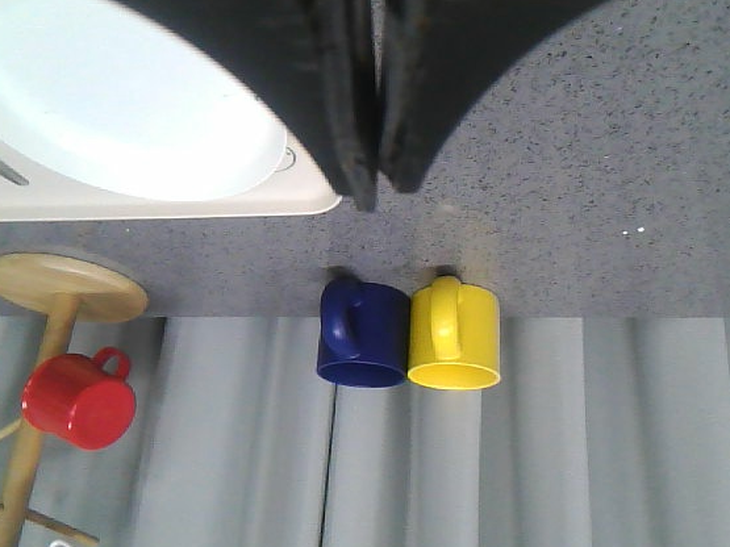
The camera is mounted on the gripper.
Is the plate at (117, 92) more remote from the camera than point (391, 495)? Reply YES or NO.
NO
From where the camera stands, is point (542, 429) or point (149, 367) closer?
point (542, 429)
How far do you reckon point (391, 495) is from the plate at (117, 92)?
44.5 cm
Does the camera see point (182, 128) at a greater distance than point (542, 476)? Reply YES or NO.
NO
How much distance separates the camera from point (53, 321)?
64.6 cm
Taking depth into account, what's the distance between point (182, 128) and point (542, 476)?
45.4 cm
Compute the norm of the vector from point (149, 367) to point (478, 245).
40.9 cm
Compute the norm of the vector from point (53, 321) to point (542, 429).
49.6 cm
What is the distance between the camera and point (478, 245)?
54.0 cm
